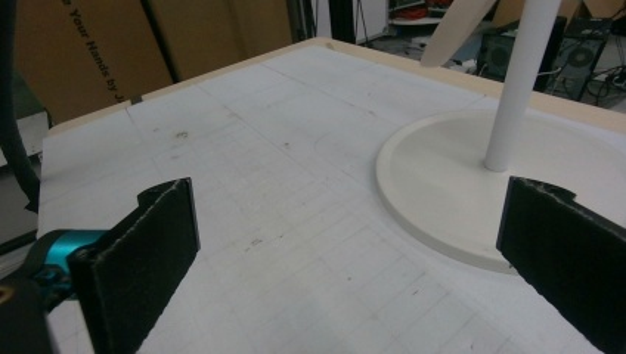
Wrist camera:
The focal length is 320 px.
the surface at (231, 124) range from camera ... 0.435 meters.
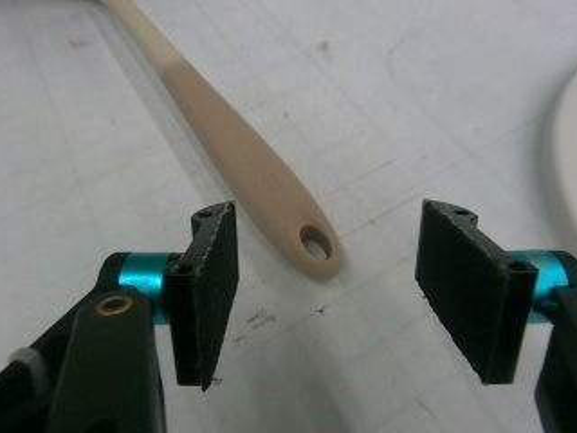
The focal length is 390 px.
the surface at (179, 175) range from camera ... 0.168 meters.
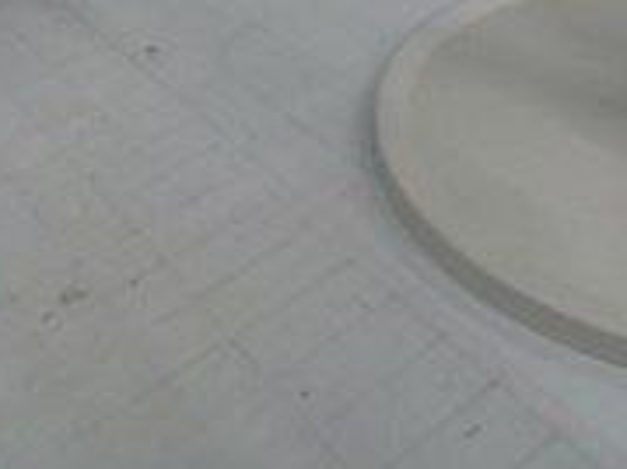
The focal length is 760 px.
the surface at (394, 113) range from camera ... 0.283 meters.
